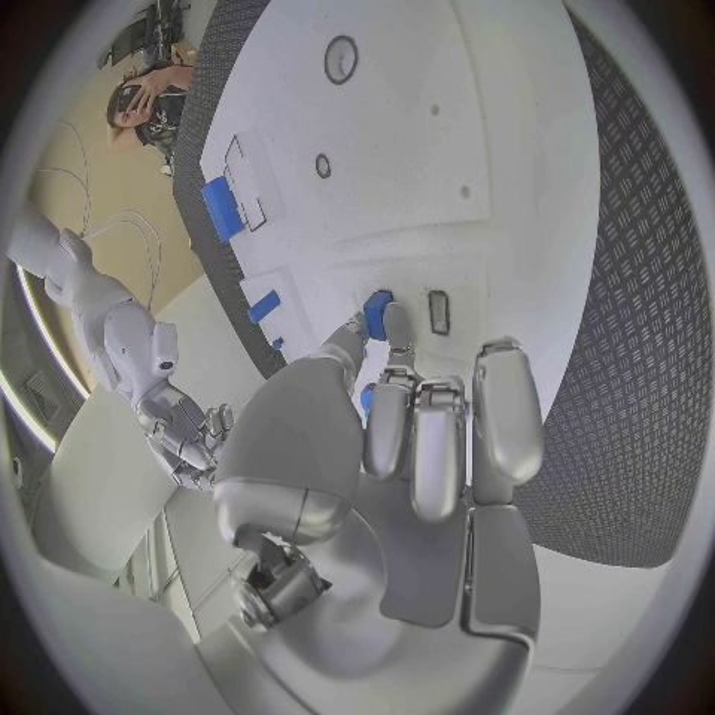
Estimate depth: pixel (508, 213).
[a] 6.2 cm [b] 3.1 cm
[a]
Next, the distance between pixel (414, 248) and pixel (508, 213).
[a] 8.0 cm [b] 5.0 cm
[b]
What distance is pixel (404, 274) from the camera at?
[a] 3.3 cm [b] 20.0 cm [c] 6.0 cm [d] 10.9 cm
[d]
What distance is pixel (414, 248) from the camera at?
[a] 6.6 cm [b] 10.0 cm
[b]
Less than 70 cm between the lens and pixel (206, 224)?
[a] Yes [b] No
[a]
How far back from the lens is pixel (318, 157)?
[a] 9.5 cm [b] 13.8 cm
[a]
